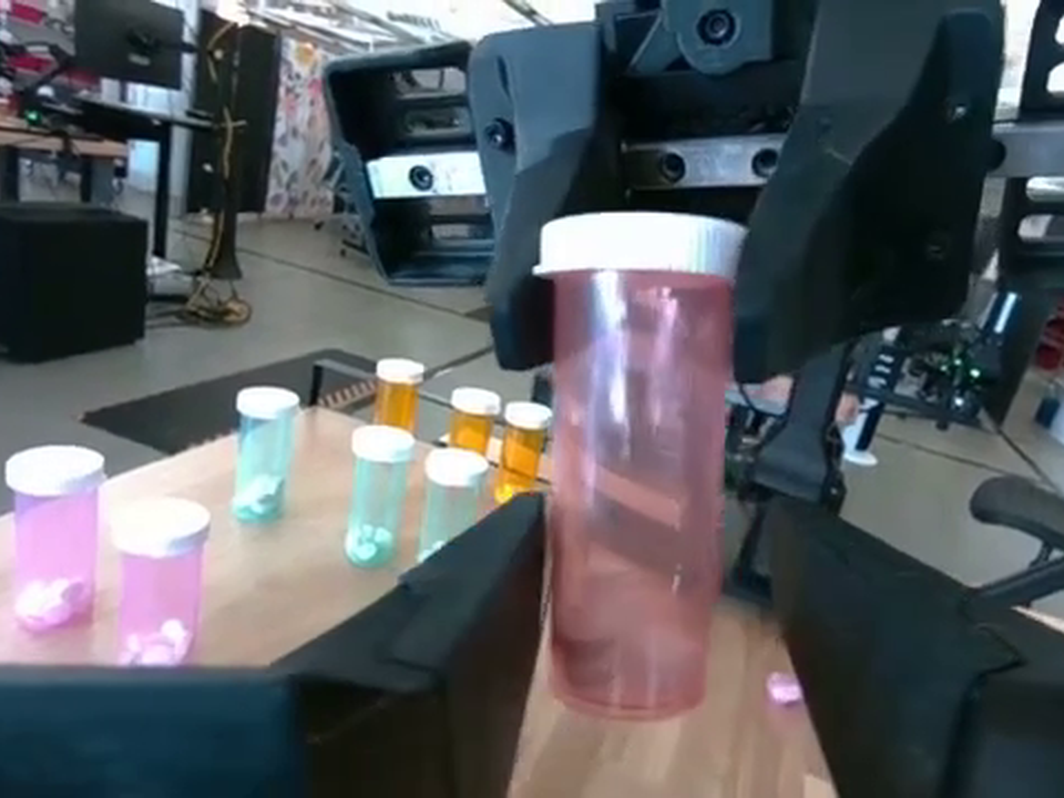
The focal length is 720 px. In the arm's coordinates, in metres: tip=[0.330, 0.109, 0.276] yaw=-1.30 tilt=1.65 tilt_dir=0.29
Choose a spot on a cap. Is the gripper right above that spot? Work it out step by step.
Cap: pixel (641, 244)
Going straight down, the gripper lands at: (671, 530)
Offset right in the image ≈ -0.014 m
Offset up in the image ≈ -0.003 m
Image right, in the arm's axes = (cos(yaw), sin(yaw)) = (cos(-1.30), sin(-1.30)) = (0.267, -0.964)
Image up, in the arm's axes = (-sin(yaw), cos(yaw)) = (0.964, 0.267)
Move = offset right × image right + offset up × image up = -0.014 × (0.267, -0.964) + (-0.003) × (0.964, 0.267) = (-0.007, 0.013) m
New position = tip + move = (0.330, 0.109) + (-0.007, 0.013) = (0.323, 0.122) m
Length of the move = √((-0.007)² + 0.013²) = 0.015 m
Lined up (within 0.02 m)? 0.015 < 0.02, so yes
